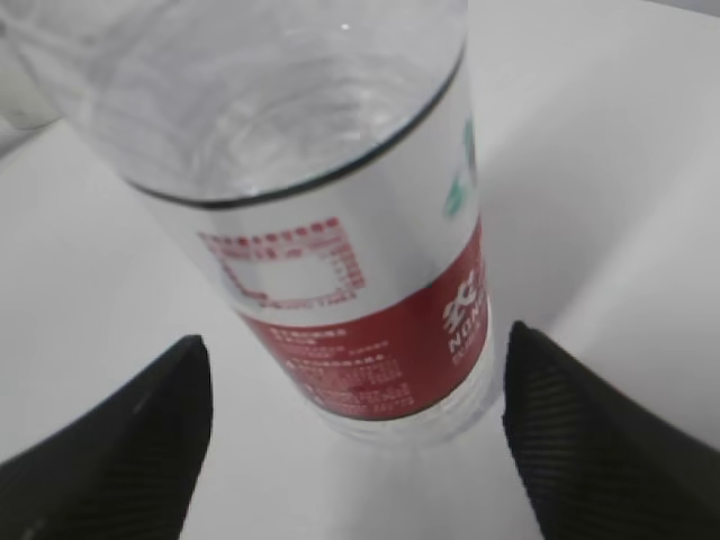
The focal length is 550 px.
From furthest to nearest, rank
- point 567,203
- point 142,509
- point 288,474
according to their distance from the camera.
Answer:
point 567,203 → point 288,474 → point 142,509

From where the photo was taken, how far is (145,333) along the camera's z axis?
0.729 feet

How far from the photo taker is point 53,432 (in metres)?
0.206

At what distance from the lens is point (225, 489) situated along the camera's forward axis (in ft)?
0.589

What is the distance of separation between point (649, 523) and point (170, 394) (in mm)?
74

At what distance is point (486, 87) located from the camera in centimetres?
26.3

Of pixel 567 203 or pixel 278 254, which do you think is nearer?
pixel 278 254

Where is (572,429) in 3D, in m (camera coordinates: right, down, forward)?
(0.033, 0.028, 0.087)

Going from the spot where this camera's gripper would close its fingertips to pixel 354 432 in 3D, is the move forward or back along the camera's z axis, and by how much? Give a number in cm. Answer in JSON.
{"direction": "forward", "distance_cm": 3.7}

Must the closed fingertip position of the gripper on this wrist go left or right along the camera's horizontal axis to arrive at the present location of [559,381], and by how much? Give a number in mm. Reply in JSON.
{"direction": "right", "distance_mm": 34}

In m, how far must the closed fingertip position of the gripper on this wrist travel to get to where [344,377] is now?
0.004

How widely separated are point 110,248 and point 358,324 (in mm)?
190

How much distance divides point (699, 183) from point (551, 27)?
0.115 metres

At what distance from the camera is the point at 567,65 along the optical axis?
25.9cm

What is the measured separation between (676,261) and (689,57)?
10.9 centimetres

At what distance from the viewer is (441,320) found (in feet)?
0.382

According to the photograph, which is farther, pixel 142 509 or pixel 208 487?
pixel 208 487

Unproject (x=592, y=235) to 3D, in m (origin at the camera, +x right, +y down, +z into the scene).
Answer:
(0.084, -0.005, 0.203)

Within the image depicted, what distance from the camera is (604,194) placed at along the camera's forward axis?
0.213m

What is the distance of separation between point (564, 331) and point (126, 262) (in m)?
0.184

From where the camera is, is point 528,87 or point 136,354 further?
point 528,87

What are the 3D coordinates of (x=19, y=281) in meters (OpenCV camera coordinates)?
(-0.157, 0.015, 0.255)

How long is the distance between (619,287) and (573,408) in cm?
11.7

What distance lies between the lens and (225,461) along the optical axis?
18.5 centimetres

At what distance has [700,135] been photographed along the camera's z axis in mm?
219

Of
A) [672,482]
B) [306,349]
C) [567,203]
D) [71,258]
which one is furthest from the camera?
[71,258]

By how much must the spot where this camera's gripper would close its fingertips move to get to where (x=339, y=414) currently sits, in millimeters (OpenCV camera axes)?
(-5, 18, 25)
